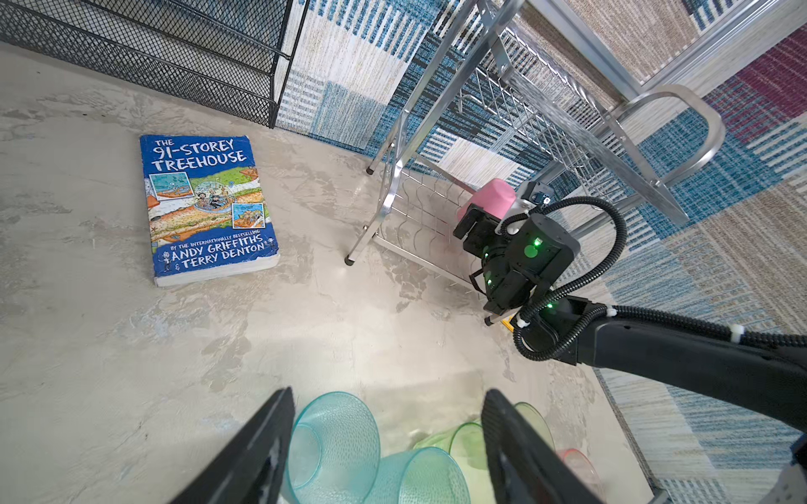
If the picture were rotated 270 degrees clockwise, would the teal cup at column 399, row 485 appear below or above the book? Above.
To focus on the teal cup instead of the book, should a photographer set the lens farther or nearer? Nearer.
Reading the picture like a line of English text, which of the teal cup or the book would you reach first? The book.
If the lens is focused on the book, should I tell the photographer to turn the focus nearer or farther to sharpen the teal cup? Nearer.
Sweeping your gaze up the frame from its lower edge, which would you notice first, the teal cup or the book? The teal cup.
